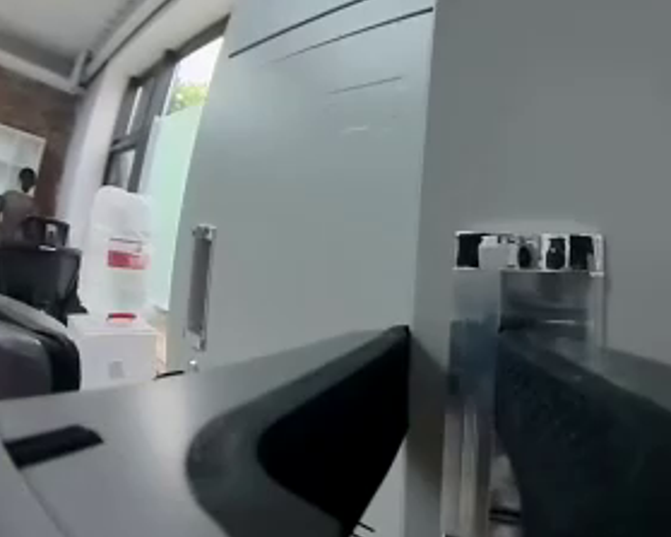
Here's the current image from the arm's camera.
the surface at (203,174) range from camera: 35.7 cm.
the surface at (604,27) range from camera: 11.1 cm.
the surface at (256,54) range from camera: 31.6 cm.
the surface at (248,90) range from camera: 31.4 cm.
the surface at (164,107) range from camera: 263.0 cm.
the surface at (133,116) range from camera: 320.4 cm.
